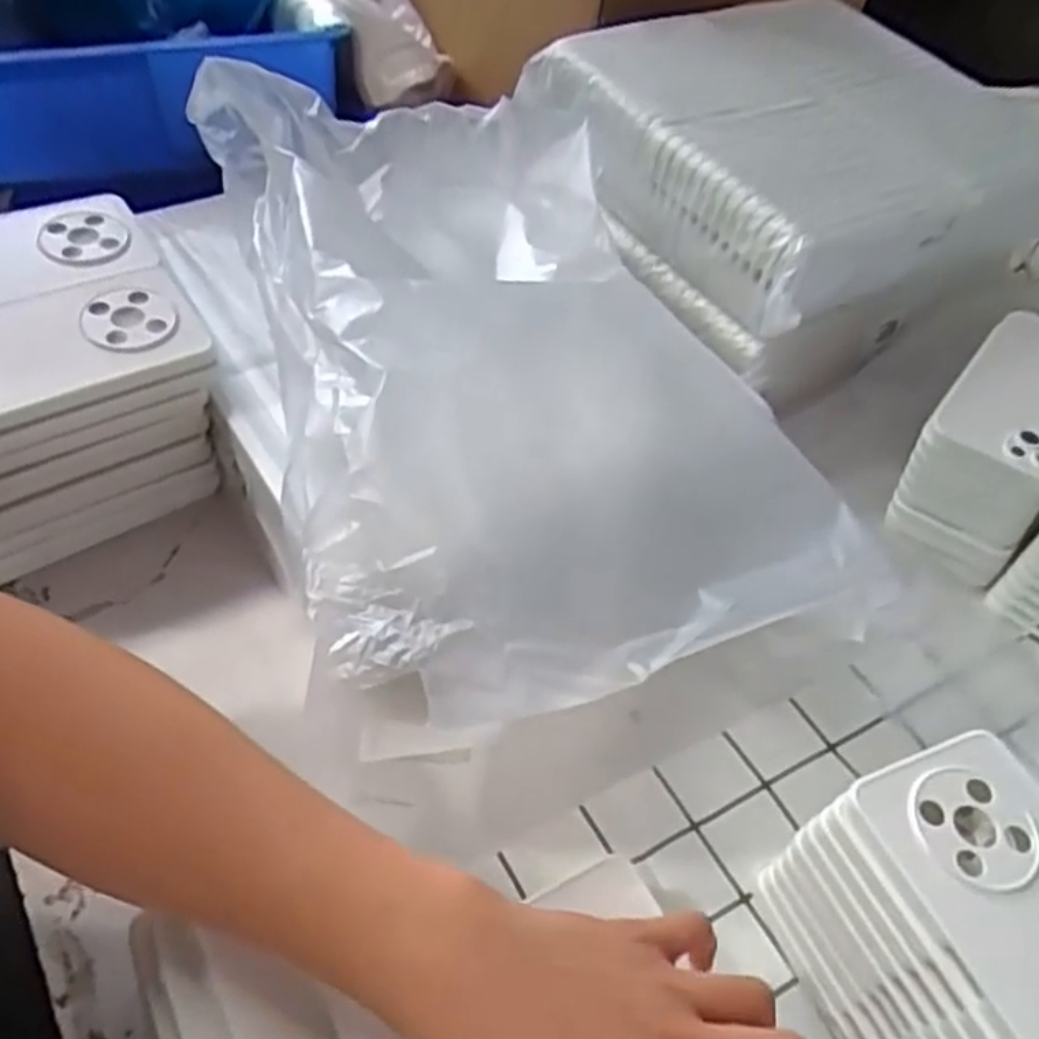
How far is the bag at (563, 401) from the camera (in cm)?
49.2
